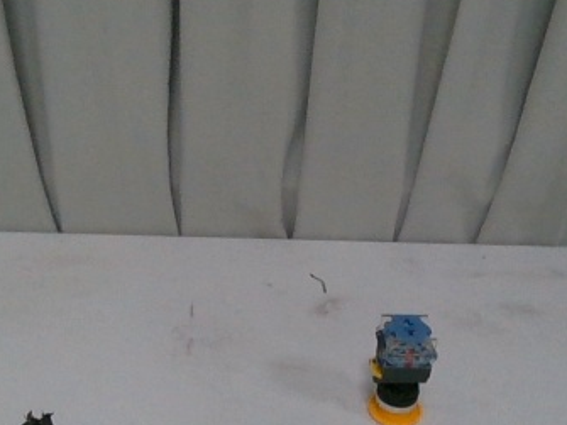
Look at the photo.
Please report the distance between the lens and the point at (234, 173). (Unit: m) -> 0.657 m.
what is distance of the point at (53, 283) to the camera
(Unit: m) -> 0.606 m.
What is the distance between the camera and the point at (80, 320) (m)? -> 0.556 m.
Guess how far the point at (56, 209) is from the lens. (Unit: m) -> 0.678 m.
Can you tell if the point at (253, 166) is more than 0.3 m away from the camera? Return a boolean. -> True
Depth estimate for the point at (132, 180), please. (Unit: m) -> 0.655 m.
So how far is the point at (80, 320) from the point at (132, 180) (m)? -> 0.159 m.
